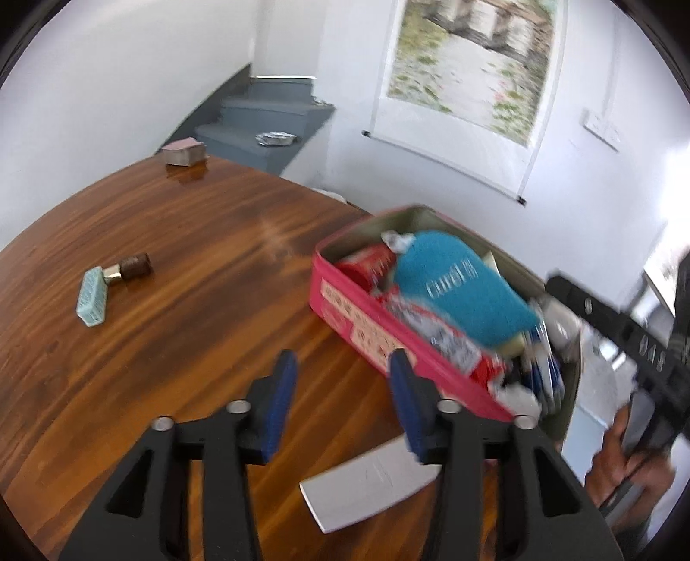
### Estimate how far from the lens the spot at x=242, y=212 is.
0.346m

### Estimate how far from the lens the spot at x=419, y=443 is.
0.065m

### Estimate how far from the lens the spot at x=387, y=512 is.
0.125m

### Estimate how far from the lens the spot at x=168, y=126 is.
1.272m

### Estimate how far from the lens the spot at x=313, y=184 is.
1.478m

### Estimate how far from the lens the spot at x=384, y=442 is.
0.163m

